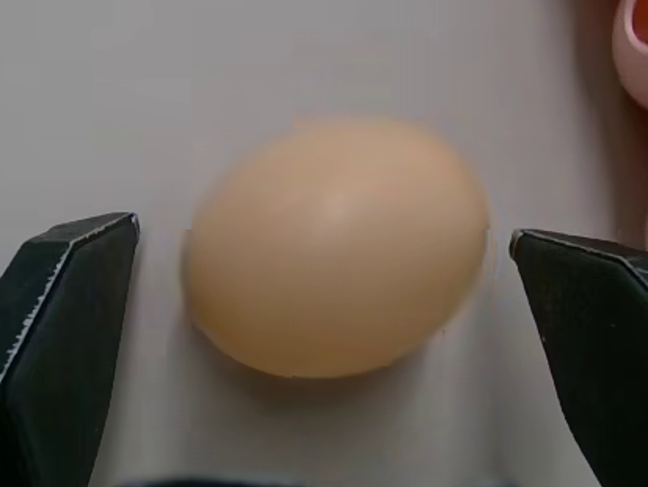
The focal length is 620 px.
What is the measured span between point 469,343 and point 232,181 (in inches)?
2.03

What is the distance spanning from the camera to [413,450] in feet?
0.337

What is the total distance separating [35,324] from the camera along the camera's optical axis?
6.2 cm

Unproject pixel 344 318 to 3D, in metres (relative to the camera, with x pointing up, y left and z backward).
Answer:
(-0.009, -0.003, -0.081)

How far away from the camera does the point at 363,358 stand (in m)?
0.085

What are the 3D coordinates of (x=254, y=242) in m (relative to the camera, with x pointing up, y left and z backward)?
(0.000, 0.009, -0.080)

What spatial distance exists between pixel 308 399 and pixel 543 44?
0.311ft

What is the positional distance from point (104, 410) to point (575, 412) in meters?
0.065

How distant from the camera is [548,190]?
0.127m

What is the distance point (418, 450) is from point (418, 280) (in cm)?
3.5

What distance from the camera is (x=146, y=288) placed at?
10.0cm

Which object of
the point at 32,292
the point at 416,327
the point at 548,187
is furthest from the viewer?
the point at 548,187

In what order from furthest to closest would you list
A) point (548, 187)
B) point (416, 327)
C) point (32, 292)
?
point (548, 187)
point (416, 327)
point (32, 292)

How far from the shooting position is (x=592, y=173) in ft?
0.434

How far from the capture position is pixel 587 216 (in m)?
0.128

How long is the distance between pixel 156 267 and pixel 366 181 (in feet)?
0.131

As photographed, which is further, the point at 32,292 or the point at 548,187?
the point at 548,187

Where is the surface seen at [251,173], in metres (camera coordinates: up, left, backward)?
(0.010, 0.010, -0.086)

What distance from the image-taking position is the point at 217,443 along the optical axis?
0.318 feet

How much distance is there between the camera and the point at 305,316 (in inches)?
3.15

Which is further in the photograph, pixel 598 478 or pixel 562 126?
pixel 562 126

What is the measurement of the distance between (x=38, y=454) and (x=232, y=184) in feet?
0.137
